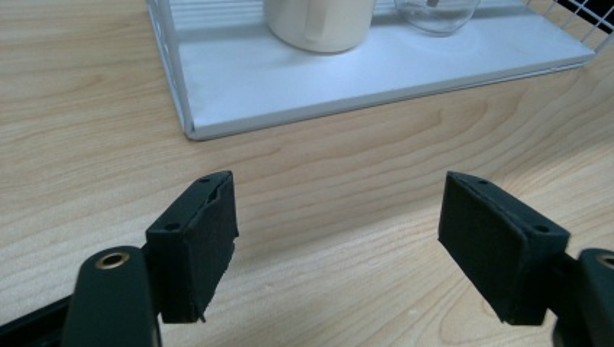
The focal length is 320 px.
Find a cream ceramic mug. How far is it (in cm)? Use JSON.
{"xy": [323, 25], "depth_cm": 21.6}
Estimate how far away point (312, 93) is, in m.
0.210
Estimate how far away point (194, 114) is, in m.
0.183
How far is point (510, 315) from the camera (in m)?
0.071
